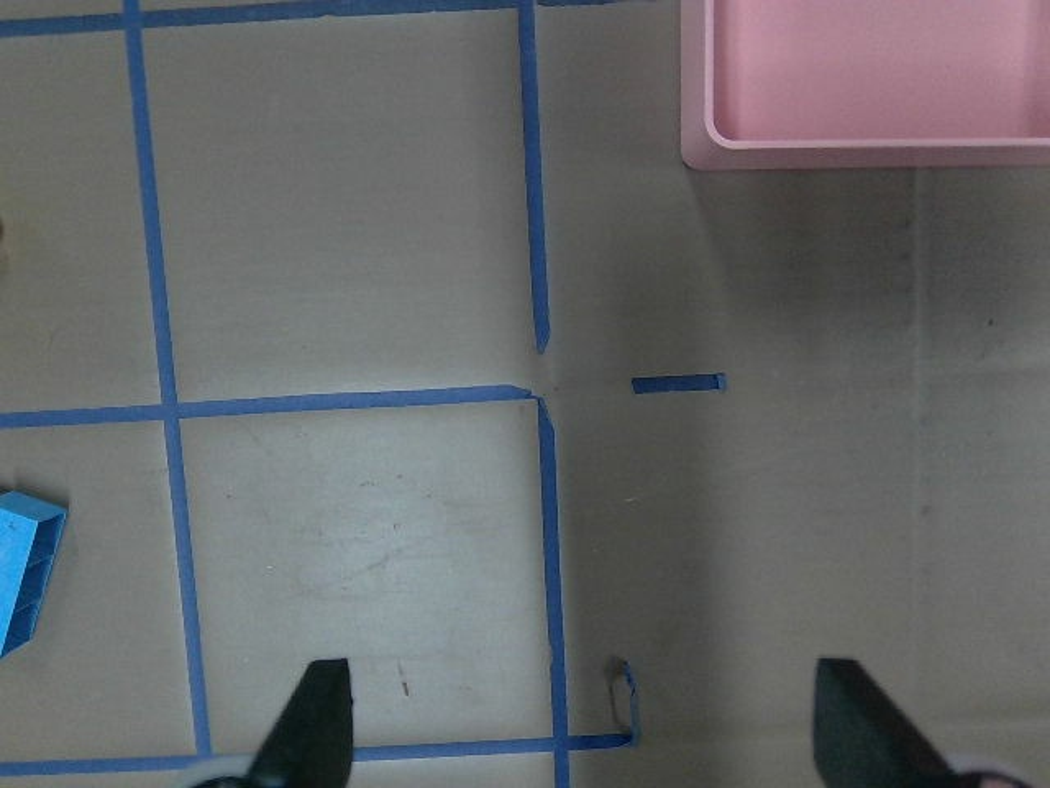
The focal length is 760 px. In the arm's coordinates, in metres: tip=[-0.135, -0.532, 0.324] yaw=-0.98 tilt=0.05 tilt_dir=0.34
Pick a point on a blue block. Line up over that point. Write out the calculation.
Blue block: at (25, 567)
Going straight down, the gripper lands at: (546, 455)
Error right in the image ≈ -0.324 m
Error up in the image ≈ -0.059 m
Image right, in the arm's axes = (cos(yaw), sin(yaw)) = (cos(-0.98), sin(-0.98)) = (0.557, -0.830)
Image up, in the arm's axes = (-sin(yaw), cos(yaw)) = (0.830, 0.557)
Move = error right × image right + error up × image up = -0.324 × (0.557, -0.830) + (-0.059) × (0.830, 0.557) = (-0.229, 0.236) m
New position = tip + move = (-0.135, -0.532) + (-0.229, 0.236) = (-0.364, -0.296) m
Length of the move = √((-0.229)² + 0.236²) = 0.329 m
Lined up already (within 0.02 m)? 0.329 ≥ 0.02, so no
